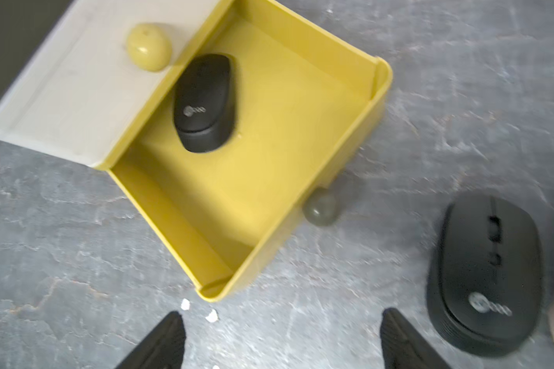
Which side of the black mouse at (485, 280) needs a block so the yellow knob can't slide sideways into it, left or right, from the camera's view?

Left.

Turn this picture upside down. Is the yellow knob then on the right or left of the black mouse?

Right.

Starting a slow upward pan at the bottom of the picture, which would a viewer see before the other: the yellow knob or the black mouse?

The black mouse.

